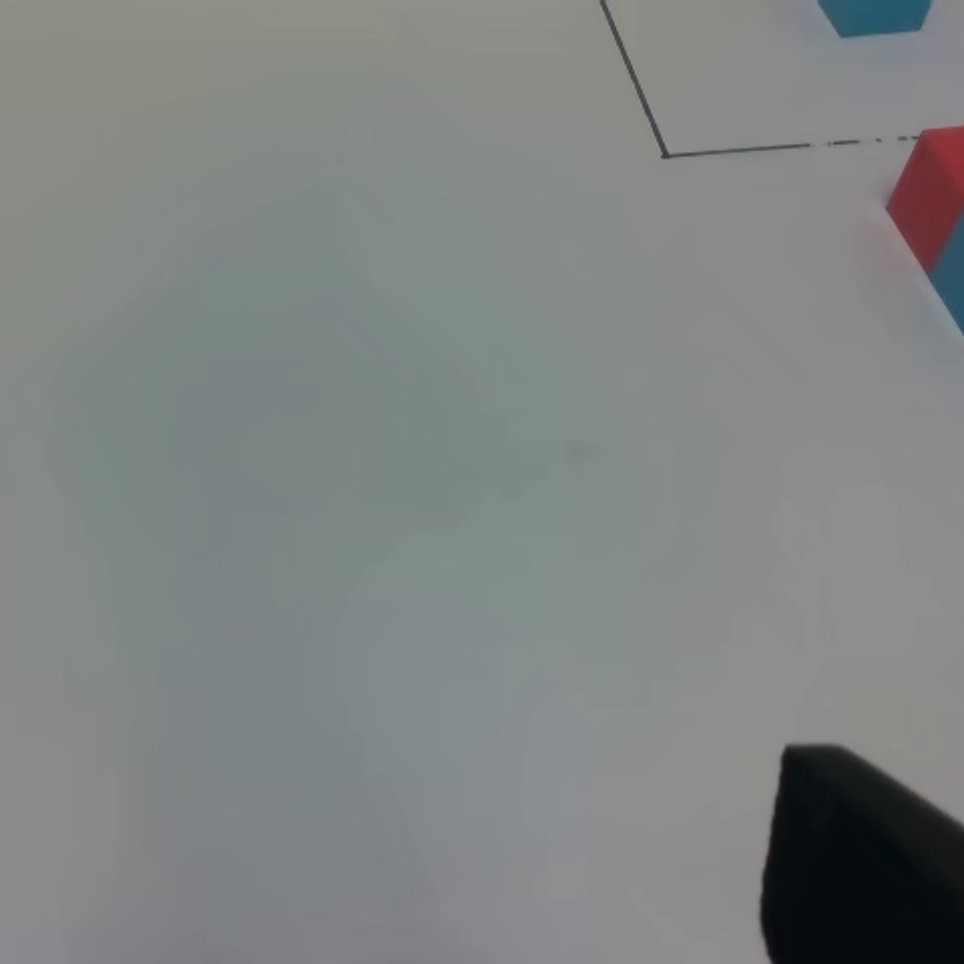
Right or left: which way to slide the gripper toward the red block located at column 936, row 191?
right
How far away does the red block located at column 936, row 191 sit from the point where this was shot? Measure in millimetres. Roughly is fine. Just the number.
464
